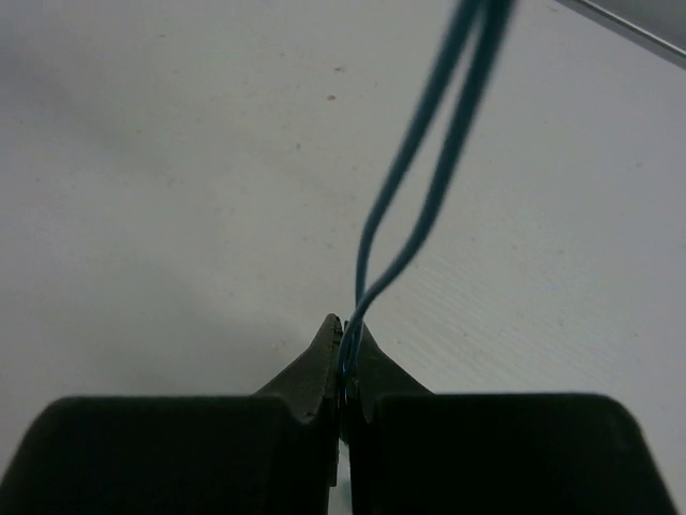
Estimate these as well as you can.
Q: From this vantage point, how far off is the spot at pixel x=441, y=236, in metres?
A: Looks like 0.260 m.
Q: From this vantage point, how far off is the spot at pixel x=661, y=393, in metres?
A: Looks like 0.235 m.
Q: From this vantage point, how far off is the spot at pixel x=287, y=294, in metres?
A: Looks like 0.239 m.
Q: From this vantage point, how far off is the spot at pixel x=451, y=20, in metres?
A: Looks like 0.333 m.
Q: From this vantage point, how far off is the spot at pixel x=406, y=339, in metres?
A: Looks like 0.235 m.
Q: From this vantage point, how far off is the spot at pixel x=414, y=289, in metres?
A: Looks like 0.246 m.
